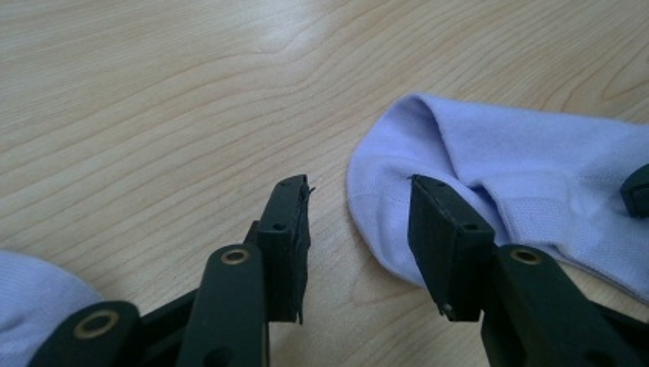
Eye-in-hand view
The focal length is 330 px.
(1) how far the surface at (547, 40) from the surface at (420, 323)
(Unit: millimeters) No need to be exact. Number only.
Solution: 176
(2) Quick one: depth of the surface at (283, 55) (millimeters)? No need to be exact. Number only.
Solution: 169
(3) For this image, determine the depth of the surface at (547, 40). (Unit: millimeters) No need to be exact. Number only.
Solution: 187
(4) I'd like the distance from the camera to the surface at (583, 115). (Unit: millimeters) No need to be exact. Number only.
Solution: 160
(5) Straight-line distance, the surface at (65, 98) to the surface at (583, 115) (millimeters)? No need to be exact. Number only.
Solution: 243
